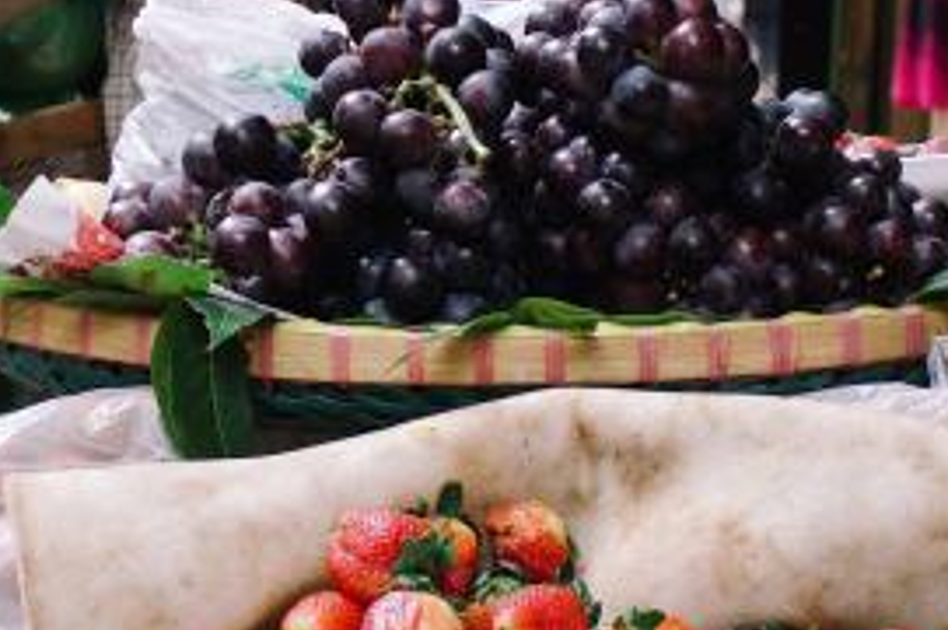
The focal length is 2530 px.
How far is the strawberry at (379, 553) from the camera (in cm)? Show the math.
Edge pixels: (411, 512), (354, 600)
Actual span ≈ 7.9 cm
Span in pixels = √((411 − 354)² + (600 − 512)²) = 105 px
Distance from the camera = focal length × actual span ÷ span in pixels = 2530 × 7.9 ÷ 105 = 190.4 cm
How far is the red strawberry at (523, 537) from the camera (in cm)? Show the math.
Edge pixels: (487, 539), (571, 539)
Actual span ≈ 6.4 cm
Span in pixels = 571 − 487 = 84 px
Distance from the camera = focal length × actual span ÷ span in pixels = 2530 × 6.4 ÷ 84 = 192.8 cm
